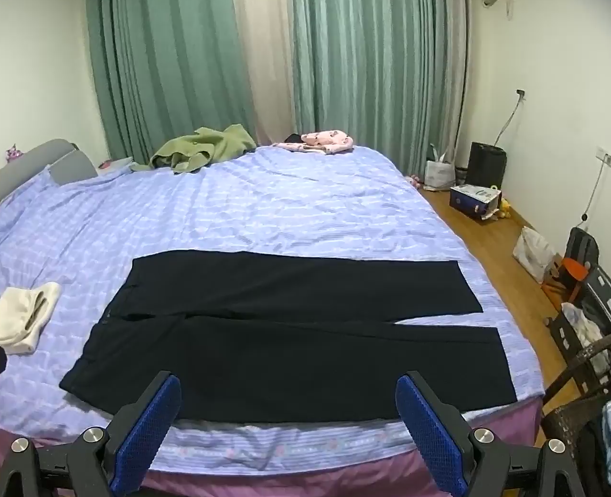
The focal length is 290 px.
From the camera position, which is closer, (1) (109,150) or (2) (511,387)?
(2) (511,387)

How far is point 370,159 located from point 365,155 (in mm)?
80

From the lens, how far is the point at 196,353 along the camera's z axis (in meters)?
0.49

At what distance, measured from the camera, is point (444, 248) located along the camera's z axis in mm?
820

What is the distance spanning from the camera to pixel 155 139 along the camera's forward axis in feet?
7.44

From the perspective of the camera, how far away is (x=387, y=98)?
2.23 meters

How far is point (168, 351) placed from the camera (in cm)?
48.7

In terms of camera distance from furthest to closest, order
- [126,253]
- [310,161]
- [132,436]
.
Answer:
1. [310,161]
2. [126,253]
3. [132,436]

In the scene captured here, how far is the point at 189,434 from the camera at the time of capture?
0.39 meters

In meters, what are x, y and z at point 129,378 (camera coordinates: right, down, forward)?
(-0.326, 0.231, 0.435)

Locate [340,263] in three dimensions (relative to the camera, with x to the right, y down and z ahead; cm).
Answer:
(8.7, 3.6, 73.1)

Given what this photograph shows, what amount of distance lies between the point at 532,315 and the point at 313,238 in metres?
1.38

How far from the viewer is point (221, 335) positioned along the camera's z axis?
0.52 meters

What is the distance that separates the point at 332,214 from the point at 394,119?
187.9 centimetres

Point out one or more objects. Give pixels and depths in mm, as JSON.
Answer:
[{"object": "bed", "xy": [284, 199], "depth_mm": 1022}, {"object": "wooden floor", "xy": [489, 237], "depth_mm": 1882}]

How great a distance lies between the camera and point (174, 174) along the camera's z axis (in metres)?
1.41

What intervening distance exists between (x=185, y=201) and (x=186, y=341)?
0.69m

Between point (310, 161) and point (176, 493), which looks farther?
point (310, 161)
